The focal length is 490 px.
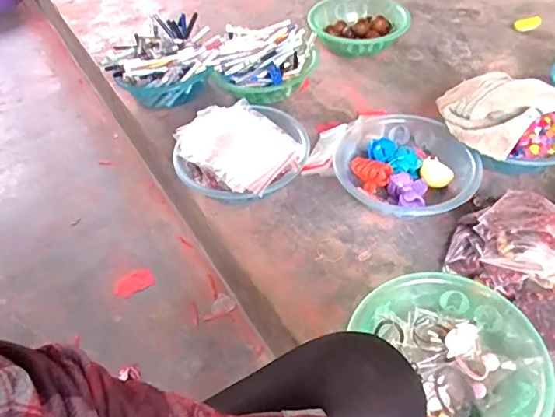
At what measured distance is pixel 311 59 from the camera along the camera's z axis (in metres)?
1.033

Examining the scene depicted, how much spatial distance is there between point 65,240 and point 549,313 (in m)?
0.931

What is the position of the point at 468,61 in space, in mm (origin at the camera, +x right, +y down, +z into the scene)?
(437, -335, 1117)

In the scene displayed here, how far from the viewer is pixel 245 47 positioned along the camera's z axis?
3.355 feet

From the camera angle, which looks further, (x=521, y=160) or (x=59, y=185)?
(x=59, y=185)

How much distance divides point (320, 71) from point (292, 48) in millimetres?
113

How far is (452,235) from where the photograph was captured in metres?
0.781

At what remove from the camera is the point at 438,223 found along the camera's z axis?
2.658ft

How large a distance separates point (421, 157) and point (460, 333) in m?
0.348

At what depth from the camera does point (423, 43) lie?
1150 millimetres

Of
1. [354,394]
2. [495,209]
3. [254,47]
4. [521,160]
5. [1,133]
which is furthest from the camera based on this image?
[1,133]

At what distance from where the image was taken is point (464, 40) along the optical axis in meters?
1.174

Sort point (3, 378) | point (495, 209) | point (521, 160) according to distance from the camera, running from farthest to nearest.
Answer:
point (521, 160) > point (495, 209) > point (3, 378)

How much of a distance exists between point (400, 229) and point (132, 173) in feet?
2.253

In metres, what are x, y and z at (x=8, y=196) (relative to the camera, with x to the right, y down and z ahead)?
(-0.657, -0.029, 1.194)

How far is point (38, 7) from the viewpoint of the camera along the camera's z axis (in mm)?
1701

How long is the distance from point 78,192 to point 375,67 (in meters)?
0.766

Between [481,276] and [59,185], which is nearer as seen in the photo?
[481,276]

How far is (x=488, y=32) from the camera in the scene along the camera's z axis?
118.8 cm

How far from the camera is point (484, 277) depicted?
70.9cm

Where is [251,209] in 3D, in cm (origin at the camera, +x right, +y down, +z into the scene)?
(-4.5, 0.2, 84.8)

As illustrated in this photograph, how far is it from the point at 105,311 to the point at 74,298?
80mm

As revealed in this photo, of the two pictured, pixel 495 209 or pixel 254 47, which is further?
pixel 254 47
